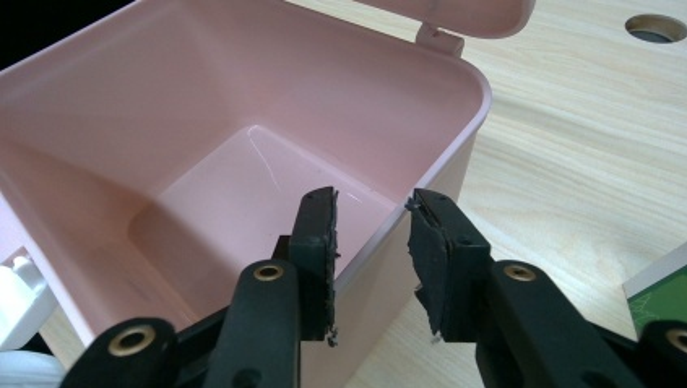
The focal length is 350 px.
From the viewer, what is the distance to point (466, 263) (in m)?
0.072

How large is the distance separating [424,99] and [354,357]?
0.136m

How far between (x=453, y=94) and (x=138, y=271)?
23.3cm

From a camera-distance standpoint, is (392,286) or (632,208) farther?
(632,208)

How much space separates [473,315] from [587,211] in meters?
0.210

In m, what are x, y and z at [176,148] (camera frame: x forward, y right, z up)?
(0.277, -0.131, 0.036)

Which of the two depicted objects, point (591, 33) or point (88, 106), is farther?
point (591, 33)

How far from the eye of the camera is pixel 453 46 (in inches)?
6.04

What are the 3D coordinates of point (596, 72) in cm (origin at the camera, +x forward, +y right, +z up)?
(31.0, 22.4, 10.8)

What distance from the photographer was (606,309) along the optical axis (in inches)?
7.85

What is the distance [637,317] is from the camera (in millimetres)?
192

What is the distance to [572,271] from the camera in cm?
21.4

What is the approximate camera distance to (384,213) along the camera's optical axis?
0.252m

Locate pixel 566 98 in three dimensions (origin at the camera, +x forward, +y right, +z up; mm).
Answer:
(297, 188, 81)

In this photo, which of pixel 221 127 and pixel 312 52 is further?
pixel 221 127

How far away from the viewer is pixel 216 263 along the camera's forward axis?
245mm

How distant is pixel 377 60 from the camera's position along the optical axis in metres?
0.182

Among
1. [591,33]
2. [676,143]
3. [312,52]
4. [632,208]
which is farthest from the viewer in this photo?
[591,33]

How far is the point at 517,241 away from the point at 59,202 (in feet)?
0.957

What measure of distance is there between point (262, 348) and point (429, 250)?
0.153ft

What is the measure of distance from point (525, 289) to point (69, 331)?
0.283m

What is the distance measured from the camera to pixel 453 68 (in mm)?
157

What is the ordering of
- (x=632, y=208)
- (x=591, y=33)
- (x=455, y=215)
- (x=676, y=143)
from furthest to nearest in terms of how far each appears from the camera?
(x=591, y=33) > (x=676, y=143) > (x=632, y=208) > (x=455, y=215)
